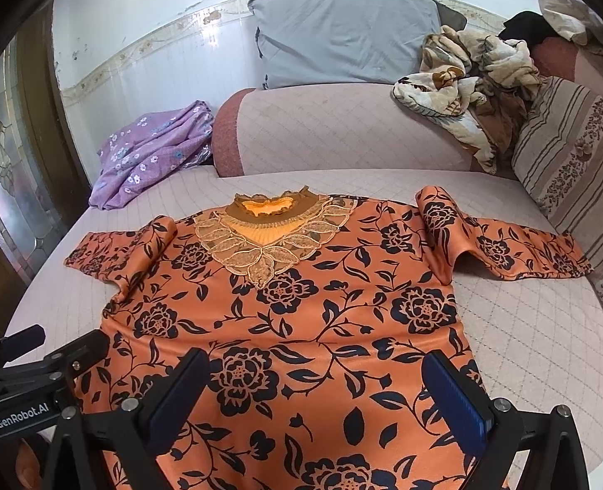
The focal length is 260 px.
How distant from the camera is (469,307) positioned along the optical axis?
27.8 centimetres

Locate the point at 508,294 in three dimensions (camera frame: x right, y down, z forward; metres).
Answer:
(0.304, 0.065, 0.278)

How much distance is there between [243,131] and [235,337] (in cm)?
60.3

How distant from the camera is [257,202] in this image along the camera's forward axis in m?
0.490

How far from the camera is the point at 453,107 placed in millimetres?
555

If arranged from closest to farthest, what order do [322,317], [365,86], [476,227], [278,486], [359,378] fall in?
1. [278,486]
2. [359,378]
3. [322,317]
4. [476,227]
5. [365,86]

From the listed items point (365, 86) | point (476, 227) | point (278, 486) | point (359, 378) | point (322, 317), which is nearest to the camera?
point (278, 486)

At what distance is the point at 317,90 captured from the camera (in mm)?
651

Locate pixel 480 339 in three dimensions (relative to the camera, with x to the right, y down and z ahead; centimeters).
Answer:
(21.8, 10.9, 23.7)

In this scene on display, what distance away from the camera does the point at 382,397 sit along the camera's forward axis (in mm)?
189

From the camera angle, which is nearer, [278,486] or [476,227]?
[278,486]

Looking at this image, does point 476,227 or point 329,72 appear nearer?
point 476,227

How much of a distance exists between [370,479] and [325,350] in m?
0.136

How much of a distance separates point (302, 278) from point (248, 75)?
33.39 inches

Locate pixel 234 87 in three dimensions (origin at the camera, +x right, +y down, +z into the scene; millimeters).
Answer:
(-260, -608, 821)

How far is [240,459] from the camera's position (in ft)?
0.518

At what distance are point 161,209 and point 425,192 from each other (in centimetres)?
58.7

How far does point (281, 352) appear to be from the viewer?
0.788 ft

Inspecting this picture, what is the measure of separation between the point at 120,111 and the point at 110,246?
884mm

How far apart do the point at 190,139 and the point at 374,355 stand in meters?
0.747

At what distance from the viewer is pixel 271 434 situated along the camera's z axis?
0.175m

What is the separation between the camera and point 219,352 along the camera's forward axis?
24.8cm

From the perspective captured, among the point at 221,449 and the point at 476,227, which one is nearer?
the point at 221,449
